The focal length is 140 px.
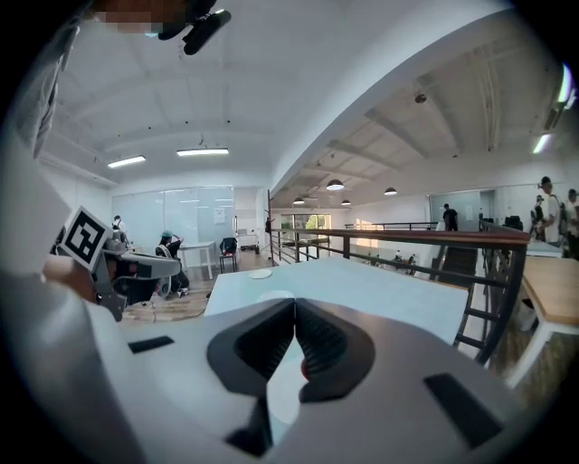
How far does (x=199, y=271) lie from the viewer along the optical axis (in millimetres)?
3061

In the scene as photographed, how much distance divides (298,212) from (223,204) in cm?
323.1

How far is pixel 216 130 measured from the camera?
8.714ft

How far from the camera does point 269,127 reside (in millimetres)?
3096

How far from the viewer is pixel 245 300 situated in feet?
1.744

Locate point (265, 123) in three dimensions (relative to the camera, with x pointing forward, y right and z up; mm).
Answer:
(2925, -765, 2707)

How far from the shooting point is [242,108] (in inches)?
91.79

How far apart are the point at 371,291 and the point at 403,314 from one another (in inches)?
7.64

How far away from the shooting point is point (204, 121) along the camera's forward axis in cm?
243.6

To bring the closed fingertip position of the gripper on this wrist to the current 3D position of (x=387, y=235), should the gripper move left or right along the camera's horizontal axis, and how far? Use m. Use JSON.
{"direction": "right", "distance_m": 0.664}

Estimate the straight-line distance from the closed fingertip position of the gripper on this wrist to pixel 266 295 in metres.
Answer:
0.533

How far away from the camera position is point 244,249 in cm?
584.0

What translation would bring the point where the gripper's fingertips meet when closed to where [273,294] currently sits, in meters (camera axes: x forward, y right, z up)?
(0.478, -0.093, -0.238)

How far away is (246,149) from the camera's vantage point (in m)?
3.734

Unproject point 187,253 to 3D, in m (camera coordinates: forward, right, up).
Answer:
(3.251, -3.046, -0.653)

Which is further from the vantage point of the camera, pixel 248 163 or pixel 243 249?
pixel 243 249

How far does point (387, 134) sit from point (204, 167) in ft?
18.082

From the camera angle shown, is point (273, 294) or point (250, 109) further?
point (250, 109)

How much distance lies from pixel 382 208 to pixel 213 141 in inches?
274.57

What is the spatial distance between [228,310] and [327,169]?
17.721ft

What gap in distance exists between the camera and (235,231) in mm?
3911

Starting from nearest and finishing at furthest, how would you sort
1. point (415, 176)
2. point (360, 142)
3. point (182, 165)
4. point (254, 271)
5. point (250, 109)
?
point (254, 271) → point (250, 109) → point (182, 165) → point (360, 142) → point (415, 176)

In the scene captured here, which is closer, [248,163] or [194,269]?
[194,269]

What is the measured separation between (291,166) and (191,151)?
228.6 cm

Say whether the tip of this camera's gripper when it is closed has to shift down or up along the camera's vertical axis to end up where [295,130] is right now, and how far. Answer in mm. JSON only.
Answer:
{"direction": "up", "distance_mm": 1821}

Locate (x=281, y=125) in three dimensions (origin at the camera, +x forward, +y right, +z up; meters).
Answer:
(2.711, -0.320, 2.424)

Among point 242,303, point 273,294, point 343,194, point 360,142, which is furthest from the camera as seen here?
point 343,194
